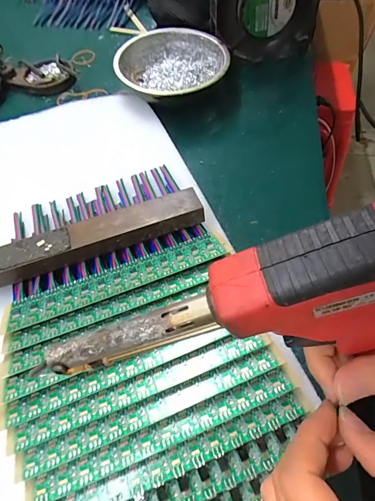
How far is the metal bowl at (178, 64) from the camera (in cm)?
40.3
